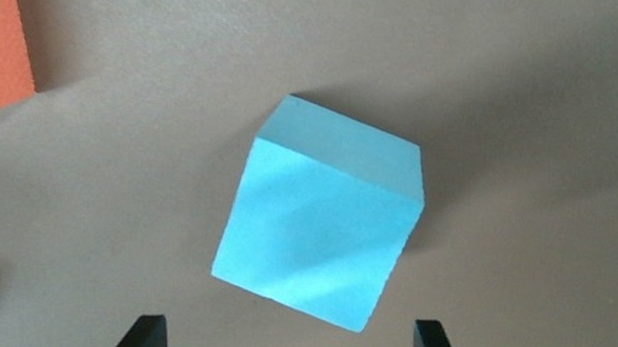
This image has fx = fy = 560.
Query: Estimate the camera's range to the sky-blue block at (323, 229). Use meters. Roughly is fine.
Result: It's roughly 0.19 meters from the lens.
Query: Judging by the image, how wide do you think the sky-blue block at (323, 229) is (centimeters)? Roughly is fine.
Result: About 6 centimeters.
